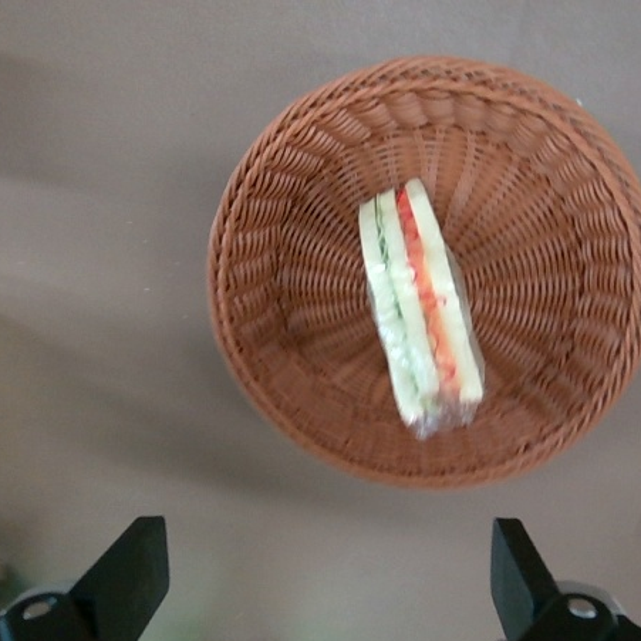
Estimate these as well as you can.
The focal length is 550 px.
(1) Estimate the sideways and vertical offset of the basket located at (279, 284) from the gripper's line of sight. Use centimetres. Leave out the unit. Positive means right and up.
Solution: (-5.8, 5.7)
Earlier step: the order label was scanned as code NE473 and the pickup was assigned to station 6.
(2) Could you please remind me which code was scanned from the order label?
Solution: NE473
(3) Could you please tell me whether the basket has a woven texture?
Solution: Yes, it does.
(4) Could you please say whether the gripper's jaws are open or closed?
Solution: They are open.
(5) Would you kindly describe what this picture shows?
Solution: A wrapped sandwich with red and green fillings lies in a round brown wicker basket on a grey surface, with two black gripper fingers visible at the bottom.
